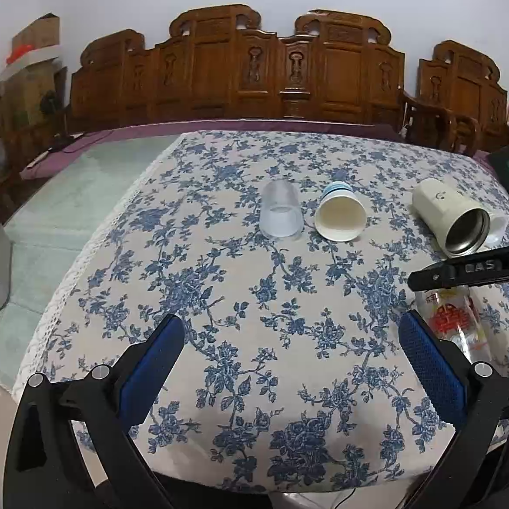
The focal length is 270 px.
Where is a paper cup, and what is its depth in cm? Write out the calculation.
Position in the image: (339, 217)
Edge pixels: (319, 204), (366, 221)
Apparent span = sqrt((366 - 319)^2 + (221 - 204)^2) = 50 px
Actual span ≈ 6.9 cm
Distance = focal length * actual span / apparent span = 270 * 6.9 / 50 = 37.3 cm
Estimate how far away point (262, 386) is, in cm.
21.4
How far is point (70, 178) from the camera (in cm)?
53.2
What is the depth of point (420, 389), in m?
0.210
